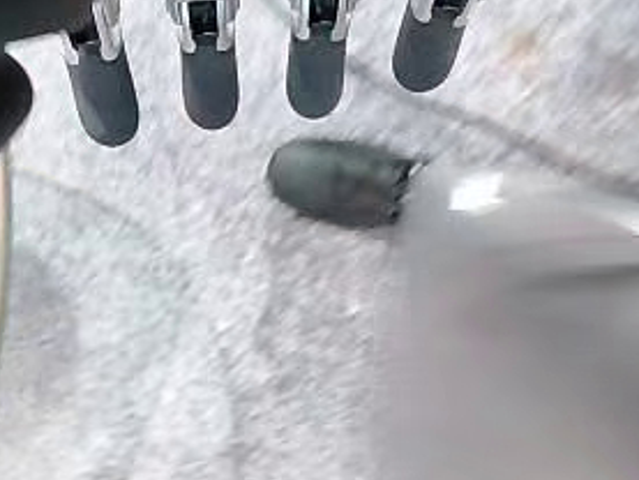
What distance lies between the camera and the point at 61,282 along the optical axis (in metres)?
0.631

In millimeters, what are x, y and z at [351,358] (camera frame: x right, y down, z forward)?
(28, 106, 646)

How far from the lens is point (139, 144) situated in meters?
0.624

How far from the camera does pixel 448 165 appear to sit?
63.6 cm

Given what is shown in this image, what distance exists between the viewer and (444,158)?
0.636 metres

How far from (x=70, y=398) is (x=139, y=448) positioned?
7.8cm

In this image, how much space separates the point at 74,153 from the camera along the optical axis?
24.48 inches

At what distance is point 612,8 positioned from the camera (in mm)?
628

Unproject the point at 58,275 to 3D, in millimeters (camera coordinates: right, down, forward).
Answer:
(-232, 32, 630)

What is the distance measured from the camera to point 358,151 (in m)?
0.615

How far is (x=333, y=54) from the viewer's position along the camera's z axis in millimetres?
188

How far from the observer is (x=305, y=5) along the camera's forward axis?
172mm

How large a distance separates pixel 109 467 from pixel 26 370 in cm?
11.7

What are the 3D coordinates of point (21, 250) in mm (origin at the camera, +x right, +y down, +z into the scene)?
(-264, 9, 627)
